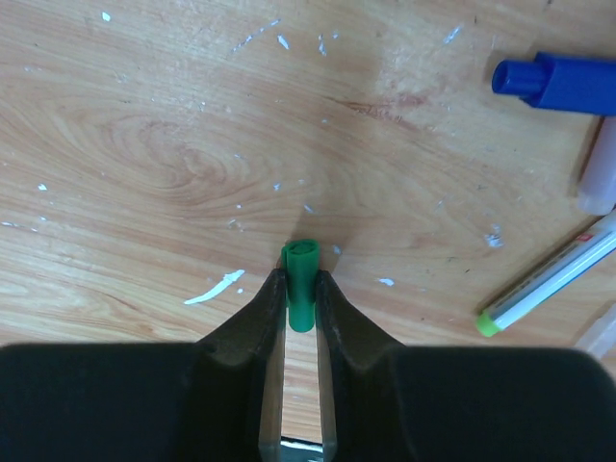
Could you estimate how far the blue cap @ (558, 81) is from the camera? Give it in cm. Answer in JSON.
Answer:
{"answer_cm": 9.5}
Find the distance between the blue cap @ (558, 81) and the small green pen cap @ (303, 256). Give it in cm. Answer in JSON.
Answer:
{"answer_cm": 9.0}
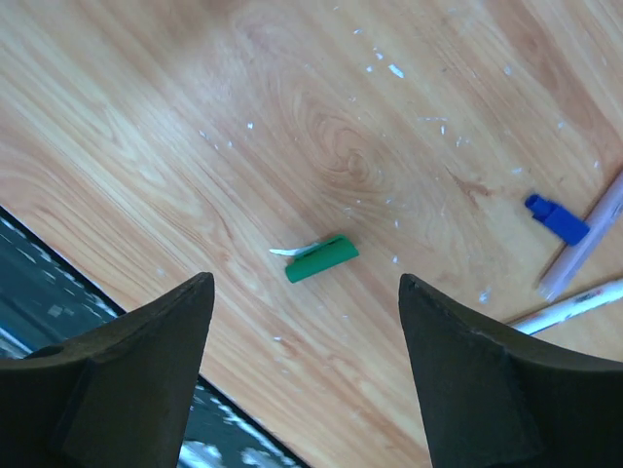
Could you estimate how far the green cap @ (321, 259) is from the camera? Give it in cm. Answer in JSON.
Answer:
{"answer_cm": 21.0}
Find the distance between the green cap @ (321, 259) and point (182, 407). Give it in cm. Answer in JSON.
Answer:
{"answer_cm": 11.3}
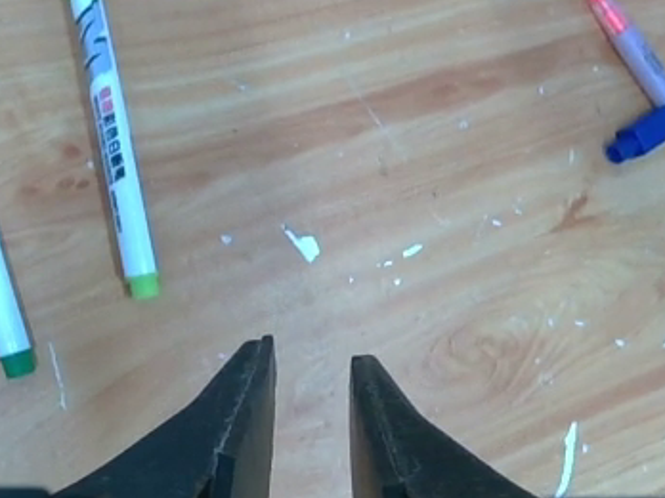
Could you estimate how far the capped light-green marker pen @ (104, 109) is from the camera? Give it in cm. Answer in JSON.
Answer:
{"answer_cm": 23.6}
Find the distance between point (474, 201) and the capped light-green marker pen @ (104, 109). Give it in cm. Answer in JSON.
Answer:
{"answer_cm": 14.1}
